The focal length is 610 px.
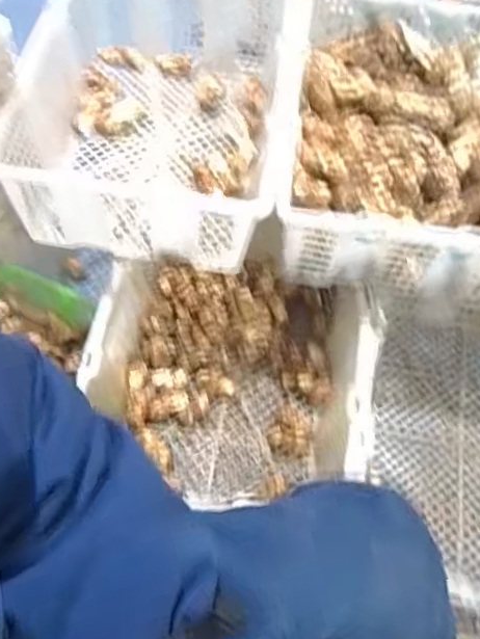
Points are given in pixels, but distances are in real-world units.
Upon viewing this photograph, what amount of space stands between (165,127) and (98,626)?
0.805 meters

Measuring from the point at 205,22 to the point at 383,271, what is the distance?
53.6cm

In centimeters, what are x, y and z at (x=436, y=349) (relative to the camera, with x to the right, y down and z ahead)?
(31.8, 4.8, 99.0)

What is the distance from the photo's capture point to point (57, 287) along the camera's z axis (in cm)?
89.8

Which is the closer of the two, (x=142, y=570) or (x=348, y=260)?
(x=142, y=570)

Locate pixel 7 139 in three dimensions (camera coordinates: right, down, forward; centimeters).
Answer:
(-30.2, -23.4, 78.8)

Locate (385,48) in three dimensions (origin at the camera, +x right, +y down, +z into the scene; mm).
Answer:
(218, -406, 906)

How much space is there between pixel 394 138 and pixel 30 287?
1.858 ft

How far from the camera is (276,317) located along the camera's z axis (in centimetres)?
99.2

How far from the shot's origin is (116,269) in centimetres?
86.3

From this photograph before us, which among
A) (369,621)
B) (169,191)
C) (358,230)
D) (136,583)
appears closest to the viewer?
(136,583)

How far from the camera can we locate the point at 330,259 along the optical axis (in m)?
0.795

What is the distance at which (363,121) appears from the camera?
2.864 ft

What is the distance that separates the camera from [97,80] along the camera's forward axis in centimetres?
98.6

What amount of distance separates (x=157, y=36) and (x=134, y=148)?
0.727ft

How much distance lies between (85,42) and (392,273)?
2.034 ft

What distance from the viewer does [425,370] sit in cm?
97.4

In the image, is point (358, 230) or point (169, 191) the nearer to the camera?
point (358, 230)

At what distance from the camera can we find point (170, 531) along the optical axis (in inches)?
13.82

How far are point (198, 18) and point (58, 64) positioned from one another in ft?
0.833

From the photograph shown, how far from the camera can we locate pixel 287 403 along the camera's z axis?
3.021ft

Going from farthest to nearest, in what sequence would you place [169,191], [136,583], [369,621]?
[169,191]
[369,621]
[136,583]

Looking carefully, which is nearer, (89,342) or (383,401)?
(89,342)
